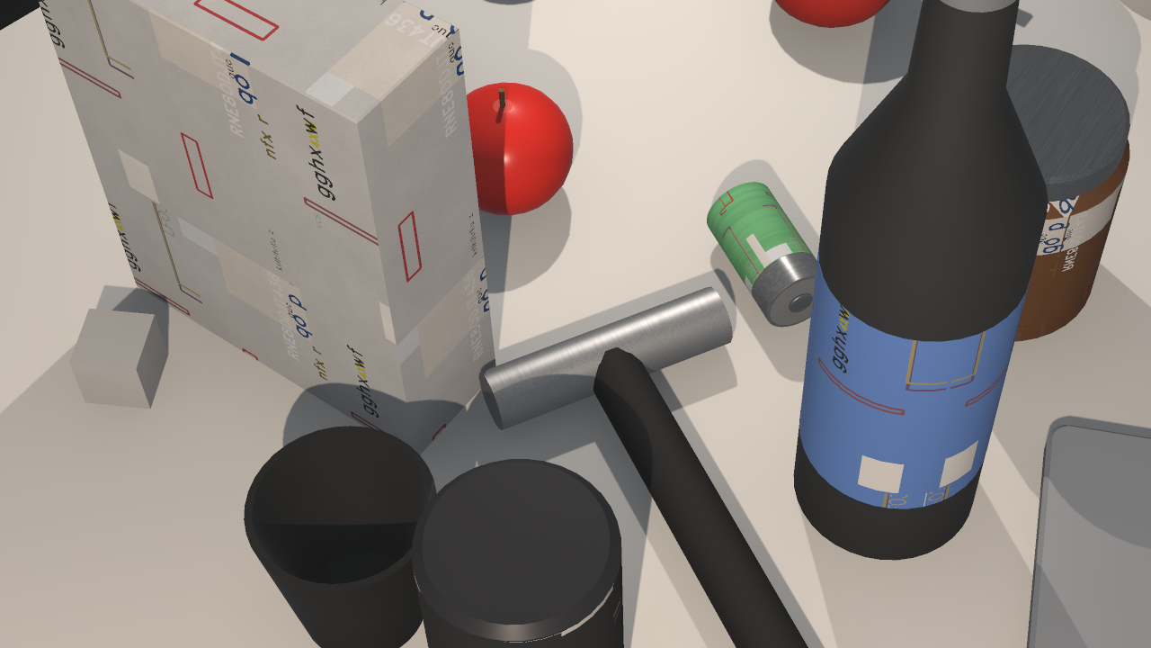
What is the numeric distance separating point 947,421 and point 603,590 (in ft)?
0.485

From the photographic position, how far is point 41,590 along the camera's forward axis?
2.571 ft

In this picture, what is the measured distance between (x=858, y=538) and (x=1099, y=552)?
0.097m

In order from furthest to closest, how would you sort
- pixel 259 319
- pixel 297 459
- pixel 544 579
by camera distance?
pixel 259 319 → pixel 297 459 → pixel 544 579

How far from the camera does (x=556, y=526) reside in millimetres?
666

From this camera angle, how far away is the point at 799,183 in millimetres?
906

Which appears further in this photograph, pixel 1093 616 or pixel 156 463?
pixel 156 463

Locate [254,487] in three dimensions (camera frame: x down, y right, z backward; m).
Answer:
(0.062, -0.122, -0.721)

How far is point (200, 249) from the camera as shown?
0.806 meters

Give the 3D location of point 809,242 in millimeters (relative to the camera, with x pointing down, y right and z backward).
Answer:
(-38, 109, -884)

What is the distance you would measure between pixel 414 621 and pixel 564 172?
9.15 inches

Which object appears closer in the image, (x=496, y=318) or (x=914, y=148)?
(x=914, y=148)

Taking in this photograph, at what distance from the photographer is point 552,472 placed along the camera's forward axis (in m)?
0.680

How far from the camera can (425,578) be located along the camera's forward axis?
657 millimetres

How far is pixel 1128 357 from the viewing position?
2.750 ft

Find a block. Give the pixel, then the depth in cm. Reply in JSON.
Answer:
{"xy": [119, 358], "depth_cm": 81.8}

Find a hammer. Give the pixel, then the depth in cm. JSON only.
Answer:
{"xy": [655, 444], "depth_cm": 78.8}

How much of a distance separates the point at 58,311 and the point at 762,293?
1.059 ft

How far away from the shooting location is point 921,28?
0.590 meters
